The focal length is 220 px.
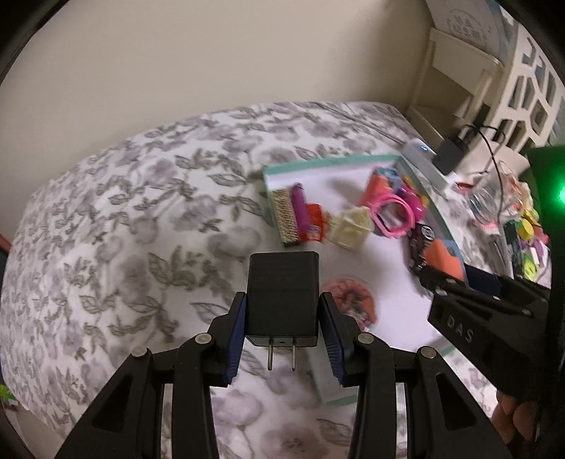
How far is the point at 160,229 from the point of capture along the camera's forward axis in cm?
27.7

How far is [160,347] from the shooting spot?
0.204m

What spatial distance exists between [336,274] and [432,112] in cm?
65.0

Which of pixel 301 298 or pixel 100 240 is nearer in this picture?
pixel 301 298

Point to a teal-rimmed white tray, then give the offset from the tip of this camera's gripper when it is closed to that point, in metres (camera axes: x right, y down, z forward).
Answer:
[328, 392], offset (0.049, 0.119, 0.051)

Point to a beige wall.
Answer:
[212,53]

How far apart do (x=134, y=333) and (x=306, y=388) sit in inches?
8.41

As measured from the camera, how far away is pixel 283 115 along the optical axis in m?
0.401

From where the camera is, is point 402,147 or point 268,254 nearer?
point 268,254

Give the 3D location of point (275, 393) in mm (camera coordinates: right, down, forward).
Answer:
(-7, 154, 184)

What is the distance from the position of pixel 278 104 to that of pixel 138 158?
0.330 metres

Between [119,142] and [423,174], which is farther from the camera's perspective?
[119,142]

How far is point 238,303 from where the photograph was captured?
0.337 feet

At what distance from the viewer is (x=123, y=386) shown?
1.83 inches

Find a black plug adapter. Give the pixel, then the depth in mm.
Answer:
(283, 293), 108 mm

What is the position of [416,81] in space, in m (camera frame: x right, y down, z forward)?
(0.384, -0.460, 0.397)

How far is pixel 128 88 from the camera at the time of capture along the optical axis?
0.312 metres

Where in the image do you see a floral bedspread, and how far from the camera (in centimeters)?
(124, 230), 27.9 centimeters

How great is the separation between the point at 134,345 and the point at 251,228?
21.8 centimetres

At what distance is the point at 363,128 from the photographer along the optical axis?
1.252 ft

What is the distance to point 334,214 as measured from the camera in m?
0.280
